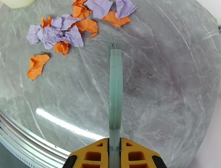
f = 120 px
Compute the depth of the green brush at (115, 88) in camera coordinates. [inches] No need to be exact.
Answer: 3 in
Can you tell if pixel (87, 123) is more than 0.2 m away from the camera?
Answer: yes
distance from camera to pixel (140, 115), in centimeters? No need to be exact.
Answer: 27 cm
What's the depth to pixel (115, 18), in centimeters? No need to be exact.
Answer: 26 cm
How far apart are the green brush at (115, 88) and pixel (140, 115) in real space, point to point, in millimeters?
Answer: 216 mm
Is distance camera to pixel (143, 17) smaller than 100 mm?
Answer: no
